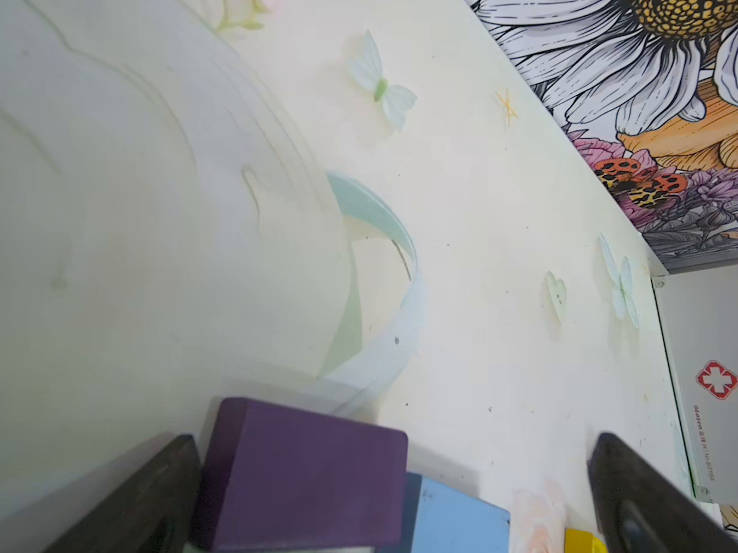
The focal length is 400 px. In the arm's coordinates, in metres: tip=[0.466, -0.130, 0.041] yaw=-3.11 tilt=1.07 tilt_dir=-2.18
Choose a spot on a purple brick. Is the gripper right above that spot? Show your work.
Purple brick: at (297, 477)
Spot straight below the gripper: (337, 448)
Error right in the picture ≈ -0.013 m
Error up in the picture ≈ -0.005 m
Picture right, in the arm's axes = (cos(yaw), sin(yaw)) = (cos(-3.11), sin(-3.11)) = (-1.000, -0.032)
Picture up, in the arm's axes = (-sin(yaw), cos(yaw)) = (0.032, -1.000)
Move = error right × picture right + error up × picture up = -0.013 × (-1.000, -0.032) + (-0.005) × (0.032, -1.000) = (0.013, 0.005) m
Target = tip + move = (0.466, -0.130) + (0.013, 0.005) = (0.479, -0.125) m
Distance to move = √(0.013² + 0.005²) = 0.014 m
Lined up (within 0.02 m)? 0.014 < 0.02, so yes
